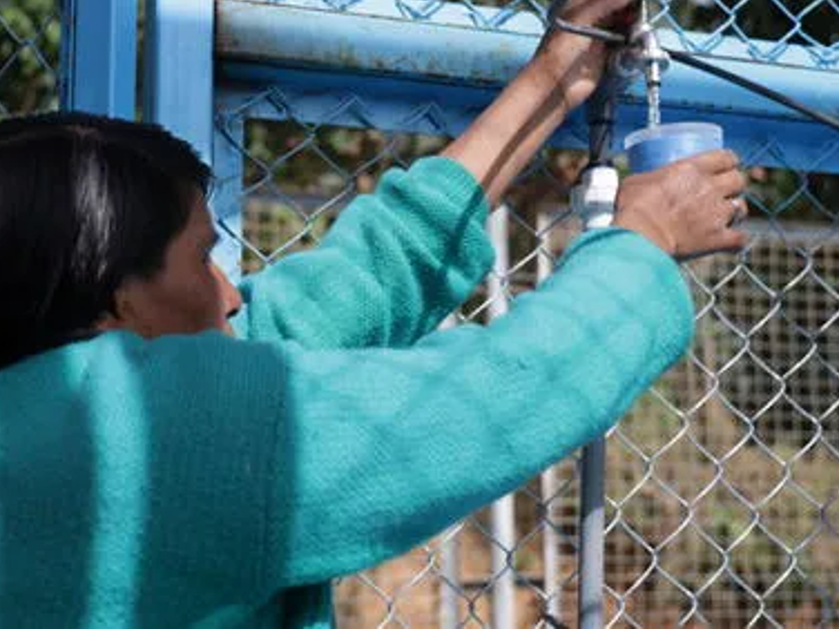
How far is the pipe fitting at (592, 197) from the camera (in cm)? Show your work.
Edge pixels: (599, 165), (590, 229)
Real span ≈ 6.5 cm
Apparent span = √((599 - 590)² + (229 - 165)²) = 65 px
Focal length ≈ 1590 px
Distance = focal length × real span / apparent span = 1590 × 6.5 / 65 = 159.0 cm
